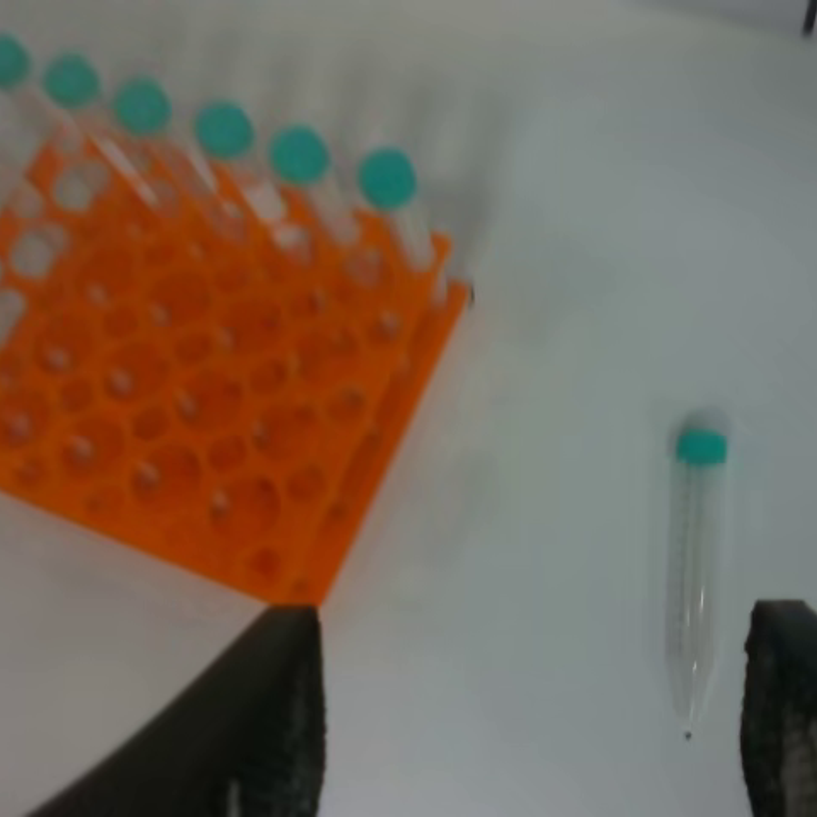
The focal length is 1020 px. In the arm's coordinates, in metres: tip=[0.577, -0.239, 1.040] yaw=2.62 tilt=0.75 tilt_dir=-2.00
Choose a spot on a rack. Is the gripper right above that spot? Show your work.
Rack: at (177, 428)
Where the gripper would land: (575, 760)
Offset right in the picture ≈ -0.152 m
Offset up in the picture ≈ 0.125 m
Picture right, in the arm's axes = (cos(yaw), sin(yaw)) = (cos(2.62), sin(2.62)) = (-0.867, 0.498)
Picture up, in the arm's axes = (-sin(yaw), cos(yaw)) = (-0.498, -0.867)
Move = offset right * picture right + offset up * picture up = -0.152 * (-0.867, 0.498) + 0.125 * (-0.498, -0.867) = (0.070, -0.184) m
Goal = tip + move = (0.577, -0.239) + (0.070, -0.184) = (0.647, -0.423) m
Distance to move = sqrt(0.070^2 + (-0.184)^2) = 0.197 m
Lined up (within 0.02 m)? 0.197 >= 0.02, so no
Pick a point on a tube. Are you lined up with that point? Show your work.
Tube: at (695, 571)
Where the gripper would land: (575, 760)
Offset right in the picture ≈ 0.051 m
Offset up in the picture ≈ 0.071 m
Picture right, in the arm's axes = (cos(yaw), sin(yaw)) = (cos(2.62), sin(2.62)) = (-0.867, 0.498)
Picture up, in the arm's axes = (-sin(yaw), cos(yaw)) = (-0.498, -0.867)
Move = offset right * picture right + offset up * picture up = 0.051 * (-0.867, 0.498) + 0.071 * (-0.498, -0.867) = (-0.080, -0.036) m
Goal = tip + move = (0.577, -0.239) + (-0.080, -0.036) = (0.497, -0.275) m
Distance to move = sqrt((-0.080)^2 + (-0.036)^2) = 0.088 m
Lined up (within 0.02 m)? 0.088 >= 0.02, so no
